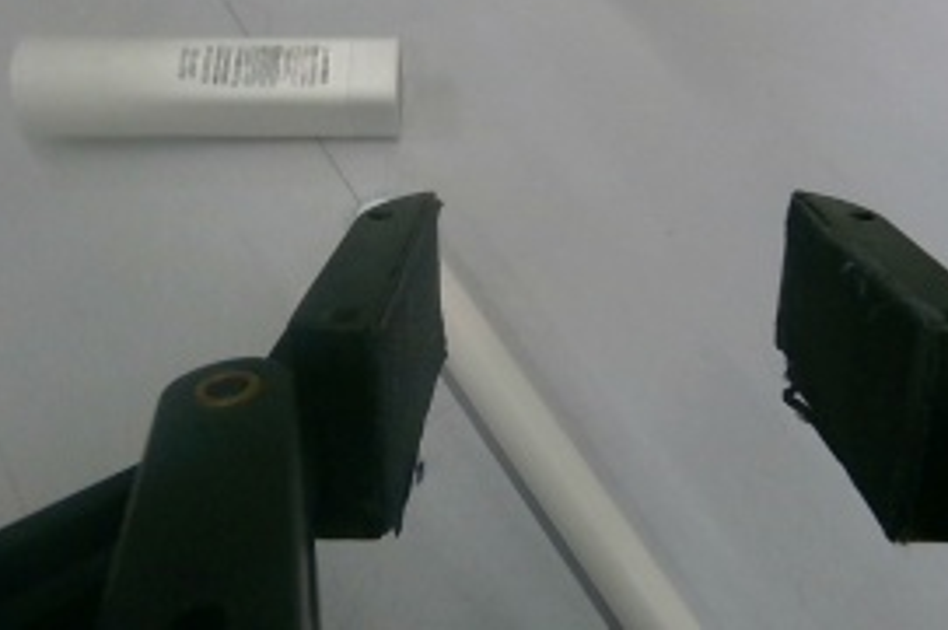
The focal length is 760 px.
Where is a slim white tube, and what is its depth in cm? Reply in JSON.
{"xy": [603, 544], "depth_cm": 15.2}
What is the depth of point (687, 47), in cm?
21.8
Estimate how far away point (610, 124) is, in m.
0.205
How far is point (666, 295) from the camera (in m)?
0.185
